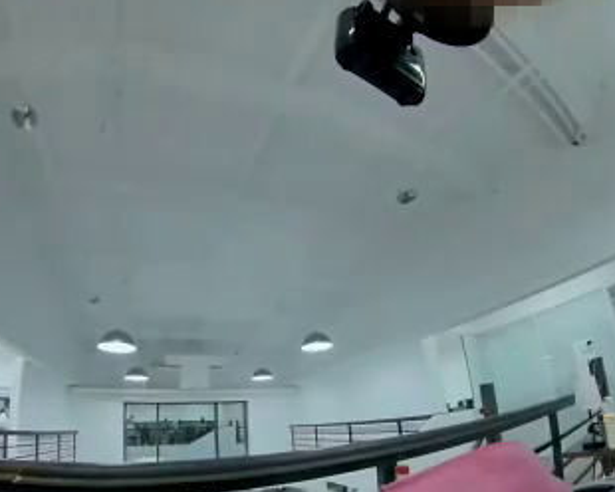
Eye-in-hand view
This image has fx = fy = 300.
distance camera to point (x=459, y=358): 4.91 m
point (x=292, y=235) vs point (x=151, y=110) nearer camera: point (x=151, y=110)
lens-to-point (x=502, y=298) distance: 3.19 m
